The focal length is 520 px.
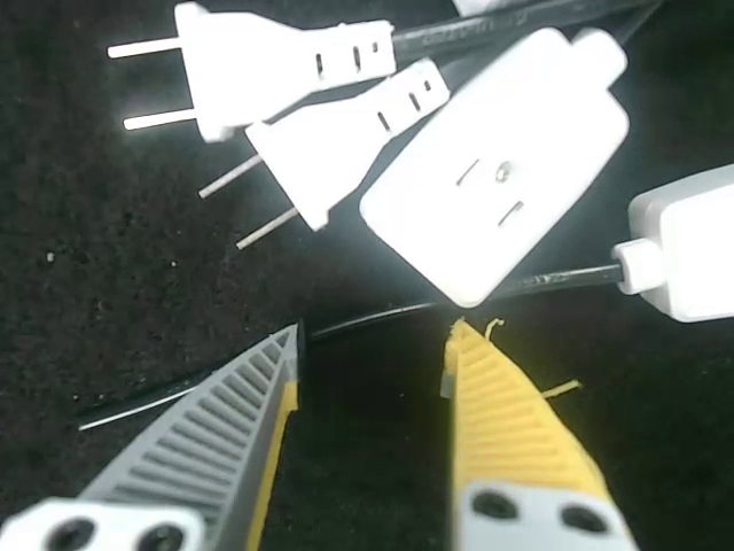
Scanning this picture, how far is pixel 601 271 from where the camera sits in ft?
0.368

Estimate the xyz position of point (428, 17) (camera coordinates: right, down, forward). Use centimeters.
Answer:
(1.6, -5.2, 11.0)

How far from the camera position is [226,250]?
0.119 m

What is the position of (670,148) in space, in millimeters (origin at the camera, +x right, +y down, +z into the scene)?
(74, -28, 122)

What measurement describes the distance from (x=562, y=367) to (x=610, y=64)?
72 mm

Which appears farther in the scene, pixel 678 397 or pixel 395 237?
pixel 678 397

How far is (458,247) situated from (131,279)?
0.073m

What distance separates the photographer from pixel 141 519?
7.0 cm

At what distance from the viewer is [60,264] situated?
0.117 meters

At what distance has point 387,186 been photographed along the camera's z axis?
0.340 feet

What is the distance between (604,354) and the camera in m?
0.133

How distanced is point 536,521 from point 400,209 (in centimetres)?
5.8

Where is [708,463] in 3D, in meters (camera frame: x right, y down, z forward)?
(0.098, 0.054, 0.144)

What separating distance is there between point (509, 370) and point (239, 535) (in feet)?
0.194

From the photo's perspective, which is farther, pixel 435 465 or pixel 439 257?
pixel 435 465

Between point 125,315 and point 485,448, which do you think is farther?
point 125,315

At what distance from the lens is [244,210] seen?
4.60 inches

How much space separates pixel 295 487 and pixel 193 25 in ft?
0.359

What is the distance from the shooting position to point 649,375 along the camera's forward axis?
136 millimetres

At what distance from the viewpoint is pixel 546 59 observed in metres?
0.099

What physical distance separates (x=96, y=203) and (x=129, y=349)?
34 mm
